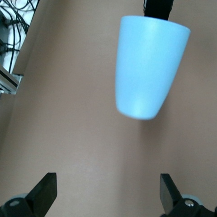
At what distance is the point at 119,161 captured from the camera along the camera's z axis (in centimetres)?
51.8

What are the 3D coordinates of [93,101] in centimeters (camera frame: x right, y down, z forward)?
(-4.9, -2.1, 58.1)

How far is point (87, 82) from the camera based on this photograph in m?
0.605

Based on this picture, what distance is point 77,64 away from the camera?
0.628 m

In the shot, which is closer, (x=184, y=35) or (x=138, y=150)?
(x=184, y=35)

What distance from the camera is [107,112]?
56.9cm

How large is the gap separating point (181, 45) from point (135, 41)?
0.065 metres

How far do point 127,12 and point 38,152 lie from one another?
61.6 cm

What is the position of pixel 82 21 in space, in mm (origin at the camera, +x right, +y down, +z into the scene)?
(-103, -342, 693)

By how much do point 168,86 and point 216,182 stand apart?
0.404 m

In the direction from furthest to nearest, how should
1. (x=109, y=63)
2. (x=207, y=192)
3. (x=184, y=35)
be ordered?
(x=109, y=63) > (x=207, y=192) > (x=184, y=35)

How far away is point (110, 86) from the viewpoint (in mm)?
599

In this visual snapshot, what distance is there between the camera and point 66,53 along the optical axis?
2.116ft

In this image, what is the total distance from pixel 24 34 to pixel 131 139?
55.5cm

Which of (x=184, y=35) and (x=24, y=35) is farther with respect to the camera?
(x=24, y=35)

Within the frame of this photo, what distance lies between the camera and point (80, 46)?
654 mm

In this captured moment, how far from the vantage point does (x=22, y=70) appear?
0.626 meters
